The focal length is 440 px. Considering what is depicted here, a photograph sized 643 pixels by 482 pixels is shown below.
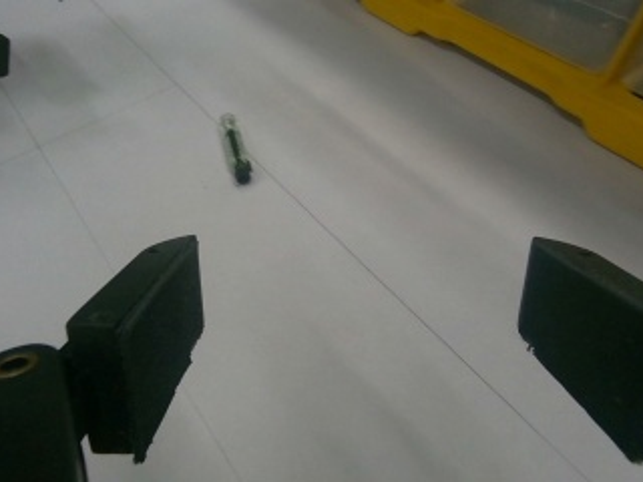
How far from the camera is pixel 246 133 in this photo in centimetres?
26.0

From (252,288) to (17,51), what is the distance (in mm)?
278

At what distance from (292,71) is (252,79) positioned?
2.8 cm

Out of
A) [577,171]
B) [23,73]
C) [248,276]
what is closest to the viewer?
[248,276]

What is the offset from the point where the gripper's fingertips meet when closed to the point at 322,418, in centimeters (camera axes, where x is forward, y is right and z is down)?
(5.4, -0.8, 6.1)

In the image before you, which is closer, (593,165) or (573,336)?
(573,336)

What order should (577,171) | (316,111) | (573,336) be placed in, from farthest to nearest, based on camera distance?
1. (316,111)
2. (577,171)
3. (573,336)

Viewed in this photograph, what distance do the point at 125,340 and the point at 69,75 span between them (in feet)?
1.002

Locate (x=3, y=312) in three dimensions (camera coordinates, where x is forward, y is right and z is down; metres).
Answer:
(0.195, -0.144, 0.032)

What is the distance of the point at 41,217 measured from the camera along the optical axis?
22.6cm

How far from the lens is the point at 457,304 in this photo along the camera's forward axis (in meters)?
0.190

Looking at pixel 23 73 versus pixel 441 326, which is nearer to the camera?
pixel 441 326

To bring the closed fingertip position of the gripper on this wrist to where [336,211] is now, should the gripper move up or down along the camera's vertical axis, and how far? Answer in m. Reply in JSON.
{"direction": "up", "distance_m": 0.021}

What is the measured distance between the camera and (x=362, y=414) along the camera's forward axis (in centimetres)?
16.6

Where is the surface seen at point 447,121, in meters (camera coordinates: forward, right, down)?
(0.258, 0.074, -0.071)

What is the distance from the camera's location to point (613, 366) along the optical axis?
0.243ft

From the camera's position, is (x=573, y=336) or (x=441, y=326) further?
(x=441, y=326)

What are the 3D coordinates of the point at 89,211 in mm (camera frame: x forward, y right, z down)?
(228, -122, -15)

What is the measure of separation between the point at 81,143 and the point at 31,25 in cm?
16.3

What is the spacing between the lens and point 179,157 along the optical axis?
250mm

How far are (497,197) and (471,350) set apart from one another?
8.5 centimetres

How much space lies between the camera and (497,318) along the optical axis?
0.607 feet

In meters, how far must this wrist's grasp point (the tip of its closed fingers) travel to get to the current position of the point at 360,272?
0.091

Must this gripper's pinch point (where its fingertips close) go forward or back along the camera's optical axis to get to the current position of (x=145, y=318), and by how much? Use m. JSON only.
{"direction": "back", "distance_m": 0.042}

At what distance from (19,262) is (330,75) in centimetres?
21.1

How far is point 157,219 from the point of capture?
0.224 metres

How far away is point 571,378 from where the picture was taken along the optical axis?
0.276 ft
